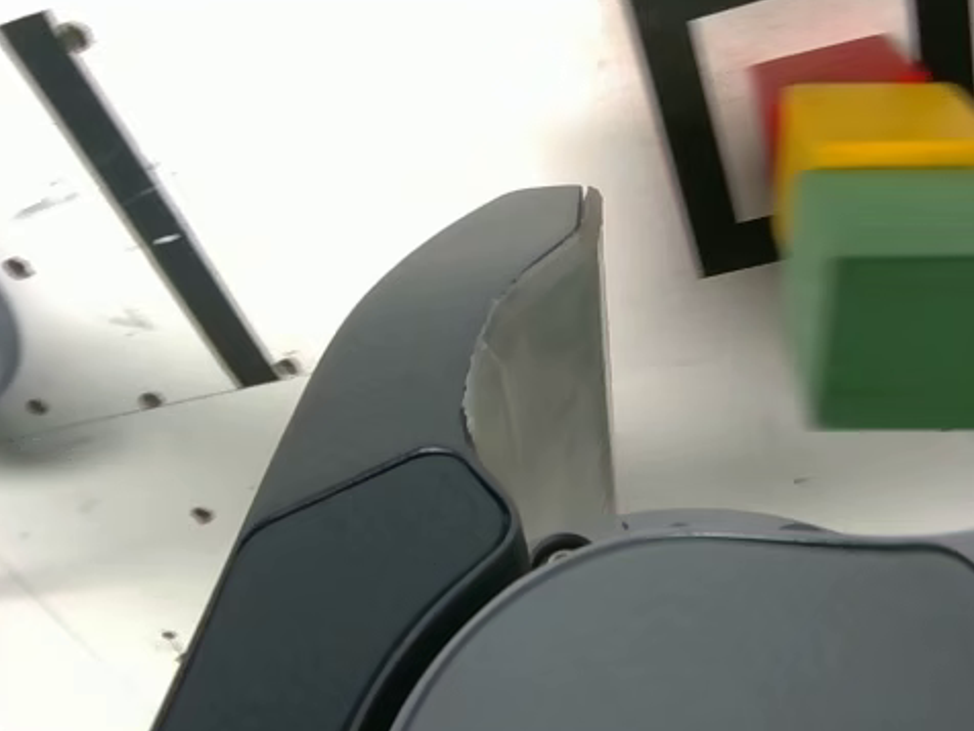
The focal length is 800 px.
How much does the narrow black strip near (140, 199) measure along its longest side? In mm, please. Roughly 149 millimetres
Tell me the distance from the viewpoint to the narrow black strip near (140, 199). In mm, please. Roughly 277 millimetres
